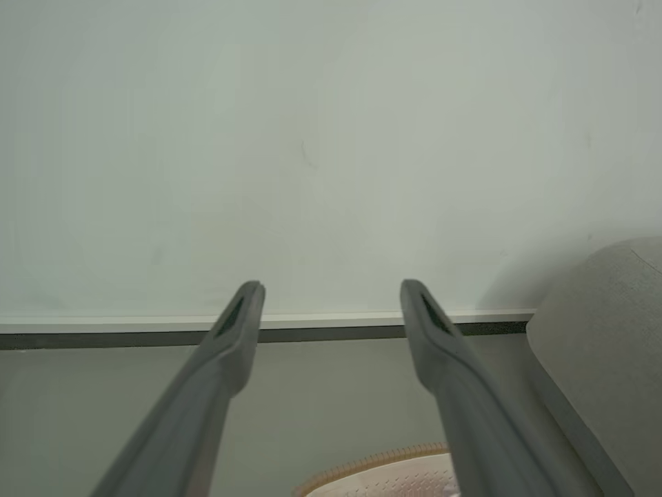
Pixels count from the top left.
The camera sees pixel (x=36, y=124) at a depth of 37 centimeters.
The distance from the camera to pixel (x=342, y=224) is 52 centimeters.
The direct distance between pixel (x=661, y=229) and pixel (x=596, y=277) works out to 33 centimeters.
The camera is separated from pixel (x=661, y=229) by 66 centimeters.
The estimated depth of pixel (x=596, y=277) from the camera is 49 centimeters.
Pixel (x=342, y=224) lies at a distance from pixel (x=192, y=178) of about 22 centimeters.
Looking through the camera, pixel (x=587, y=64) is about 45 centimeters away.
